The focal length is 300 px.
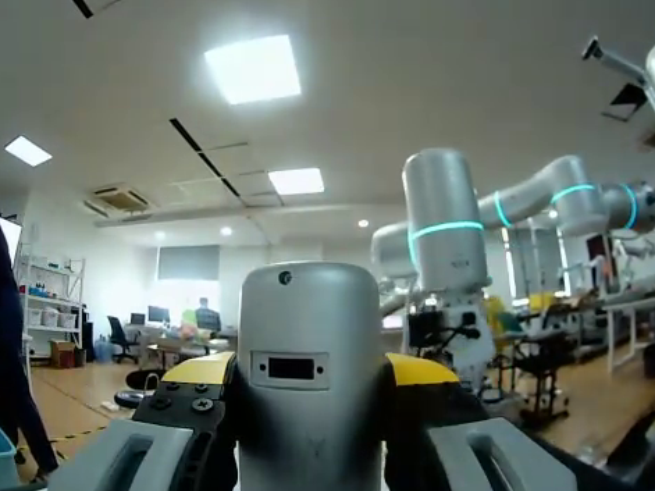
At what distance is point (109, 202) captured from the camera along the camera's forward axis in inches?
142.12

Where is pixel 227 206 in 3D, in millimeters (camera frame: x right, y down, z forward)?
(-1498, -575, 4211)

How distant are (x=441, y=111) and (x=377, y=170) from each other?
120.7cm

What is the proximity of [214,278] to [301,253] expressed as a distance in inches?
65.31

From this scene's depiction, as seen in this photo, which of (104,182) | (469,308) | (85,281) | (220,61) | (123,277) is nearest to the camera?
(469,308)

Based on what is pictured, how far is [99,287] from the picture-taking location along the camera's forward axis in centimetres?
412.7

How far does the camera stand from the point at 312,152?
2.959 metres

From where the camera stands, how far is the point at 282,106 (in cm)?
222.9

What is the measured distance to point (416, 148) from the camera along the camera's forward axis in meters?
2.915

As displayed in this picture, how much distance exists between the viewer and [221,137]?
255.0 cm

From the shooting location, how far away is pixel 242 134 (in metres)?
2.540

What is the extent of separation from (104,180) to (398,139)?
11.888ft

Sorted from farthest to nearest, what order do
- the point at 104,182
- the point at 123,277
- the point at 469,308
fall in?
the point at 123,277 > the point at 104,182 > the point at 469,308

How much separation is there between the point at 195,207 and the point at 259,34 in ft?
10.623

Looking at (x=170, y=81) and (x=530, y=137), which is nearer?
(x=170, y=81)

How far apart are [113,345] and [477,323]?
563.7 cm

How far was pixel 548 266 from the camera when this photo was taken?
13.219 ft

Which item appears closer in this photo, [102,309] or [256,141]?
[256,141]

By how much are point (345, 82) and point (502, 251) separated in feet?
15.689

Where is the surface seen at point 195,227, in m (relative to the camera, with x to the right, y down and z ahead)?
(-2.198, -0.285, 4.563)

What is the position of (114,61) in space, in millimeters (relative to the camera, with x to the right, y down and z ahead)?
(-1527, -1306, 1389)

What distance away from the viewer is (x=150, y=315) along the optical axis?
487.0 cm
